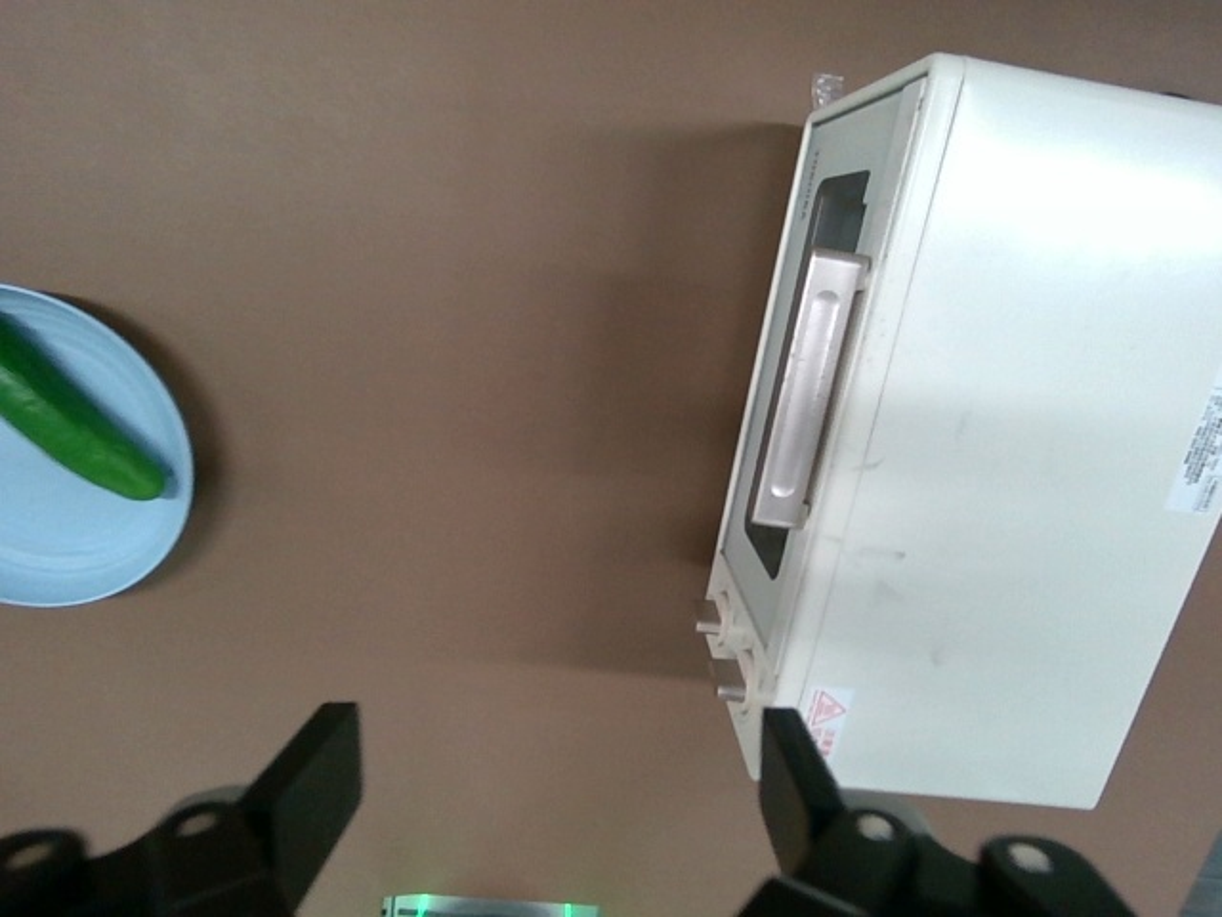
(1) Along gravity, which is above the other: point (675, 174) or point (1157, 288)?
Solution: Point (1157, 288) is higher.
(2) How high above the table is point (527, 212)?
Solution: Its height is 0.0 cm.
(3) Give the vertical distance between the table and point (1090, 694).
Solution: Its height is 21.0 cm.
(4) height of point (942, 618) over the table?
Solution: It's 20.9 cm up.
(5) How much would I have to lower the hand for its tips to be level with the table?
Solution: The drop is 38.8 cm.
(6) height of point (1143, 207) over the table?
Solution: It's 21.1 cm up.
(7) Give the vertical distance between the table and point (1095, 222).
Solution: It's 21.0 cm up.
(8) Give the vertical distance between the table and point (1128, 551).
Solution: Its height is 21.0 cm.
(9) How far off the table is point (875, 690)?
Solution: Its height is 20.9 cm.
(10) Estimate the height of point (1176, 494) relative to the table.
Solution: It's 21.0 cm up.
